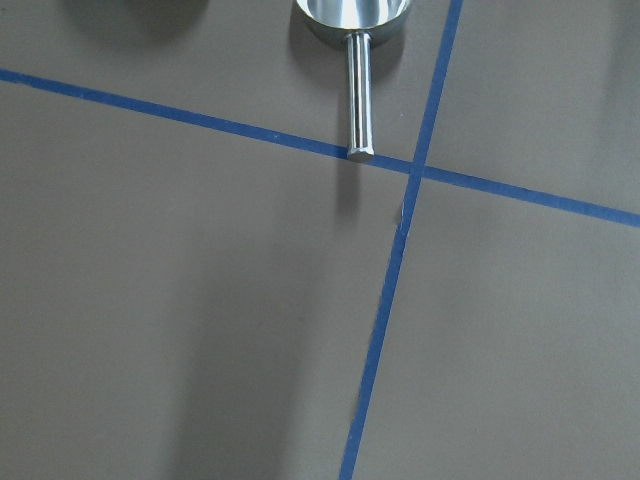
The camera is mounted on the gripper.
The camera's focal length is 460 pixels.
Need depth of pixel <152, 45> from the camera. Report lengths in centimeters.
Answer:
39.6
What is the depth value of pixel <494, 318>? Report lengths in centimeters.
Answer:
36.2
Determine the distance from pixel <494, 318> to pixel <227, 186>. Report lengths in centimeters.
Answer:
23.8
Give the depth of pixel <594, 33> relative to the camera. Report lengths in centimeters.
Answer:
38.3
Range to pixel <227, 186>? Report lengths in centimeters.
Answer:
38.1
How far into the scene is pixel <567, 437>, counting from the camera? Report lengths in centimeters.
Answer:
35.0
